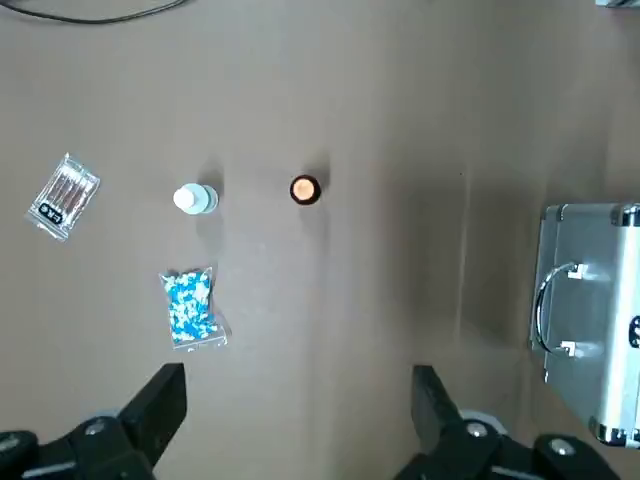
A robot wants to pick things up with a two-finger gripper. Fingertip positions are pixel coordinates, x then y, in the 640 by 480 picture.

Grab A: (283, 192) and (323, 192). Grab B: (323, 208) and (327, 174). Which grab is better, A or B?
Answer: A

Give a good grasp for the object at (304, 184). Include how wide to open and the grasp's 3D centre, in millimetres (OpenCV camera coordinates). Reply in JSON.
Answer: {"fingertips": [[294, 208], [314, 175]], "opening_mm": 57, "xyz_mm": [-26, -78, 574]}

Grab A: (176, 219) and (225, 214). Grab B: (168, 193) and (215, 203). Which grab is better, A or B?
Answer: B

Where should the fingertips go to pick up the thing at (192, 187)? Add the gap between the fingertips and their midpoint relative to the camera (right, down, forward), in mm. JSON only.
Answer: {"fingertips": [[178, 178], [208, 217]], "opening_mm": 72, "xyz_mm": [-189, -70, 572]}

